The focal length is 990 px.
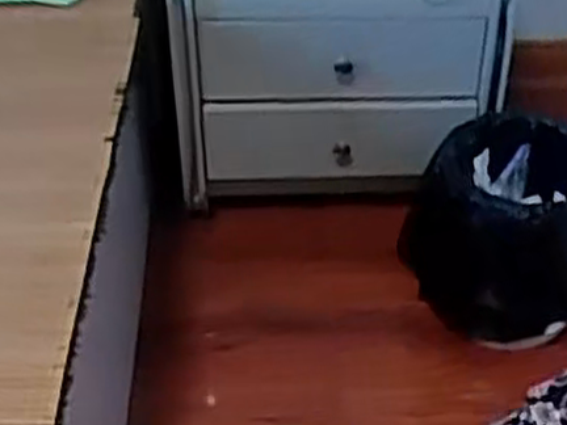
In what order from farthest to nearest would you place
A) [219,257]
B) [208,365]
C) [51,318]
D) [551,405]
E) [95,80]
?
[219,257], [208,365], [95,80], [51,318], [551,405]

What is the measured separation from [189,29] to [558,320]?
66.5 centimetres

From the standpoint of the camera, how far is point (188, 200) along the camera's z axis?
1.554 m

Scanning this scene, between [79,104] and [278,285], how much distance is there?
1.543ft

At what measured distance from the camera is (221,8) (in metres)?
1.411

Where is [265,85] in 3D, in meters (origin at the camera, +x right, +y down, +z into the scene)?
(-0.026, -0.187, 1.467)

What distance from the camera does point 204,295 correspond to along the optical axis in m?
1.505

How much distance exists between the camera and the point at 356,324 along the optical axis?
1.436 metres

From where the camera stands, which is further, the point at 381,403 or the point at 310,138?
the point at 310,138

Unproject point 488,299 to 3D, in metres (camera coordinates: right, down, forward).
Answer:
(0.293, 0.125, 1.406)

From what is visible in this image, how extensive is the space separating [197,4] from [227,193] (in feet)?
1.022

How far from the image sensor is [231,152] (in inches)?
59.87

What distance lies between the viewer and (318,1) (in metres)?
1.420

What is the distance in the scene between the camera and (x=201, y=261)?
1.549 meters

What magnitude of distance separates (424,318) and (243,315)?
0.877 feet

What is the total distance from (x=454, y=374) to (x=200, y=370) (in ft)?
1.151

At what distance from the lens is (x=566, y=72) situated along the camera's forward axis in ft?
6.467

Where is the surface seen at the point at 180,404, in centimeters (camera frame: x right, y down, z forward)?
(-13.6, 25.5, 134.3)

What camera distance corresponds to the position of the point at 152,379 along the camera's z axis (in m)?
1.365

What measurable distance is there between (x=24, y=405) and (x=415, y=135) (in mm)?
835

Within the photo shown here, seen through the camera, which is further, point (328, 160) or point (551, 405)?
point (328, 160)

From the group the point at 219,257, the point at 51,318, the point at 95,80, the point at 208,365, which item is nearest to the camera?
the point at 51,318

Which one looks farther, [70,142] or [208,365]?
[208,365]
